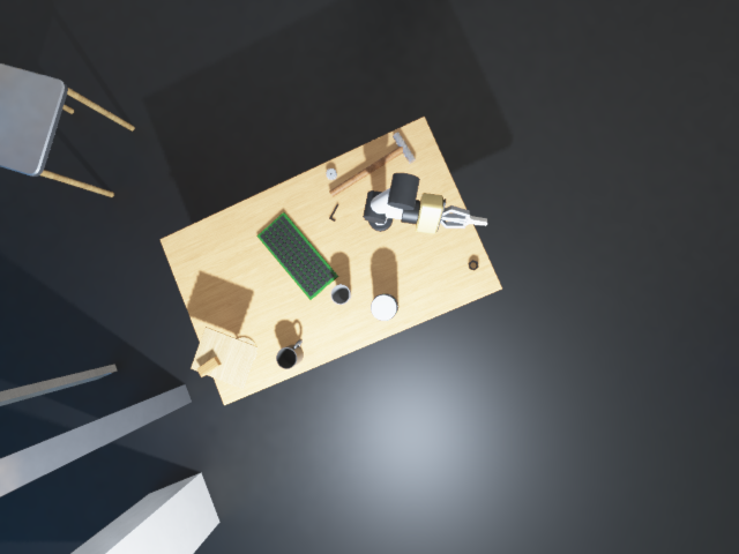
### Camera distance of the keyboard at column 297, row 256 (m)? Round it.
1.4 m

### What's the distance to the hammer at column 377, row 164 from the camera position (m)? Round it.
1.4 m

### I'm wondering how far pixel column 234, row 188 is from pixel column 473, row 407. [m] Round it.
1.7 m

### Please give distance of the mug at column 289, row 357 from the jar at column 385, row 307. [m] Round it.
0.4 m

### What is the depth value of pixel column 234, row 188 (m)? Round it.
2.2 m

